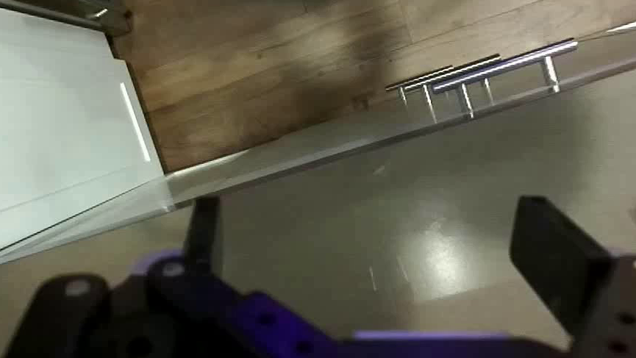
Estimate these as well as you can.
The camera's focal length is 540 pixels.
Question: What is the depth value of point (462, 125)?
Options: 580mm | 871mm | 387mm
Answer: 387mm

Question: distance from point (105, 188) to point (244, 203)?
Options: 170mm | 591mm | 317mm
Answer: 591mm

Question: Depth estimate for point (105, 188), please.
Options: 241mm | 466mm | 124mm | 903mm
Answer: 903mm

Question: What's the distance from my viewpoint to point (83, 84)?
Options: 1890mm | 3734mm | 957mm | 484mm
Answer: 957mm

Question: Calculate the distance from point (605, 144) to point (362, 92).
Options: 225mm | 866mm | 1699mm | 441mm
Answer: 866mm

Question: Say the depth of point (362, 92).
Options: 425mm | 1227mm | 723mm
Answer: 1227mm

